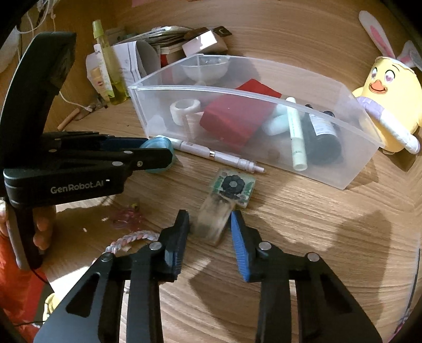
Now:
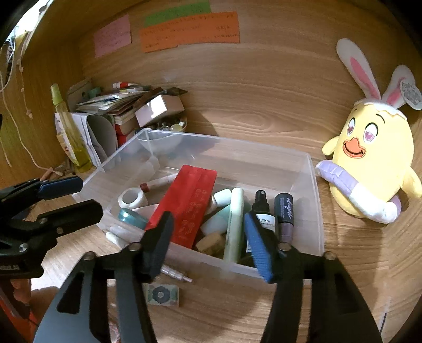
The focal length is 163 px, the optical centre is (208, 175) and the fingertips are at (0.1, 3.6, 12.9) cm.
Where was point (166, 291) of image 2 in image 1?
[240, 180]
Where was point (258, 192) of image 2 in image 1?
[307, 106]
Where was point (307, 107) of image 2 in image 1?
[336, 59]
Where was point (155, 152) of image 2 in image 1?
[203, 78]
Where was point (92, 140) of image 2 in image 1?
[138, 65]
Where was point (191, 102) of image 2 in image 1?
[234, 44]
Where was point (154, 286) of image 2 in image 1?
[227, 173]
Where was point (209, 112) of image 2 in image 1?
[251, 53]
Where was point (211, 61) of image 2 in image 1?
[253, 11]
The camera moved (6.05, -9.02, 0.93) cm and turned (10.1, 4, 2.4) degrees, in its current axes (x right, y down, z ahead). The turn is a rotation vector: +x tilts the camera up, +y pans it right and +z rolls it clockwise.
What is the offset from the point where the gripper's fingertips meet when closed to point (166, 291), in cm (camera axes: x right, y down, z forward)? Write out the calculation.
Same point in image 1: (240, 180)
Lens distortion: too large to triangulate
Estimated depth: about 13.0 cm
Right of the camera: about -4.2 cm
Down from the camera: about 11.7 cm
Offset = (right, down, depth) - fingertips = (-4.2, 11.7, 13.0) - (0.1, 3.6, 12.9) = (-4.3, 8.1, 0.1) cm
Would the fingertips close on that exact spot? no
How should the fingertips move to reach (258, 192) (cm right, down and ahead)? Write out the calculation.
Same point in image 1: (307, 106)
Lens distortion: too large to triangulate
Estimated depth: about 19.9 cm
Right of the camera: about 6.4 cm
Down from the camera: about 2.2 cm
Offset = (right, down, depth) - fingertips = (6.4, 2.2, 19.9) - (0.1, 3.6, 12.9) = (6.3, -1.4, 7.0) cm
Would the fingertips close on that exact spot? no
